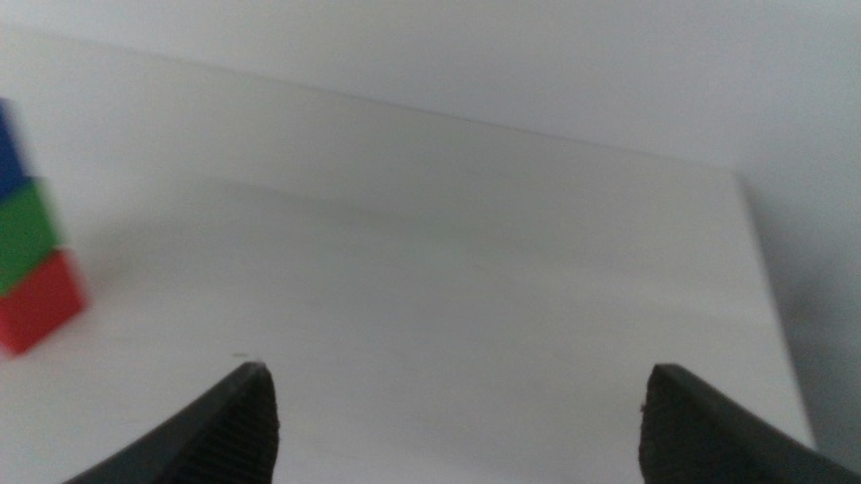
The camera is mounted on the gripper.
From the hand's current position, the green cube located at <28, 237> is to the left.
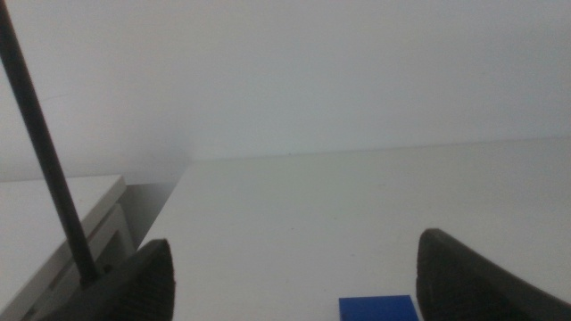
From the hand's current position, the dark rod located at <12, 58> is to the left.
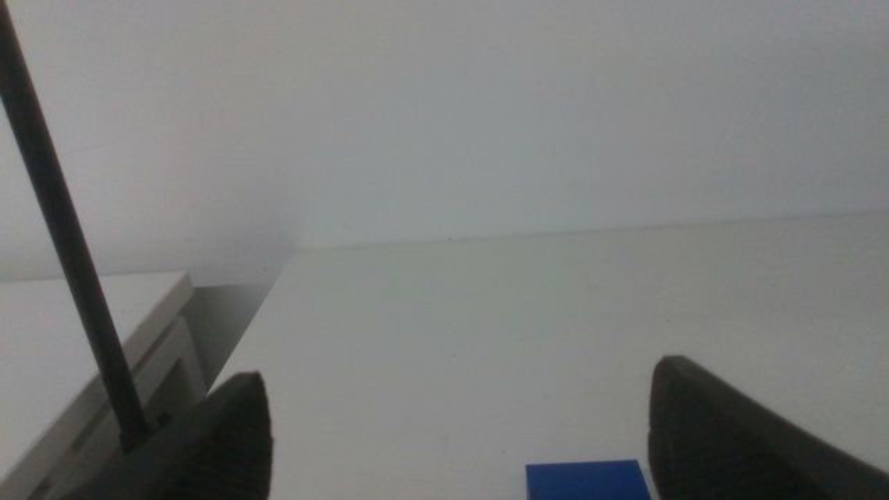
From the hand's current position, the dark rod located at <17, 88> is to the left.
